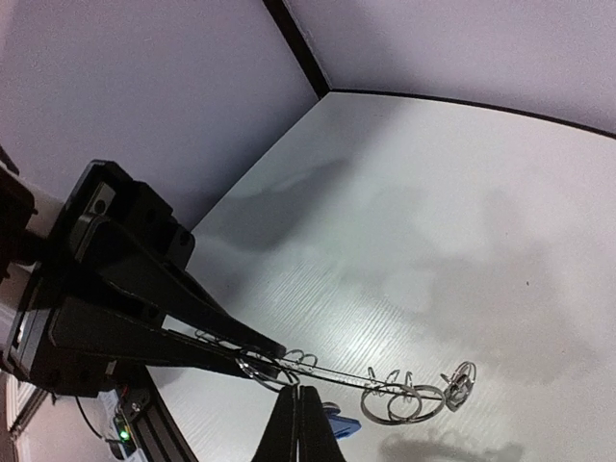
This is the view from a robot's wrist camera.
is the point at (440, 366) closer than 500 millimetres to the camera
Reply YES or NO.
YES
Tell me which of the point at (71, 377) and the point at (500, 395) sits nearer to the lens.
I'd say the point at (71, 377).
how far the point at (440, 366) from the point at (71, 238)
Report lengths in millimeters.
Close to 330 millimetres.
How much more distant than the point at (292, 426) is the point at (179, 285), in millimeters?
The point at (179, 285) sits 29 millimetres further back.
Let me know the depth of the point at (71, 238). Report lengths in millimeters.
Looks like 102 millimetres.
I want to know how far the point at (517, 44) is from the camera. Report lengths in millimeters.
Its depth is about 374 millimetres.
